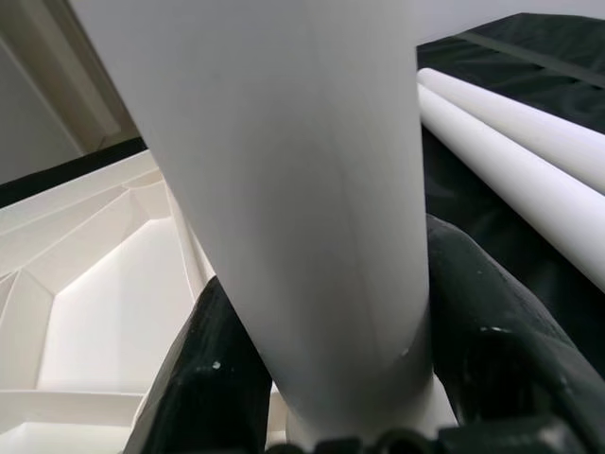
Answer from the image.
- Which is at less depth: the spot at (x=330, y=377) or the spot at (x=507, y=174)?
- The spot at (x=330, y=377)
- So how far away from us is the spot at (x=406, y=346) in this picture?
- About 6.2 centimetres
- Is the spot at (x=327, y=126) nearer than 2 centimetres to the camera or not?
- No
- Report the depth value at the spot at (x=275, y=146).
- About 5.3 centimetres
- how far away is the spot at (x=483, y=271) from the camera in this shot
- About 6.2 centimetres
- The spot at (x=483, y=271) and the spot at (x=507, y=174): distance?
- About 25.2 centimetres
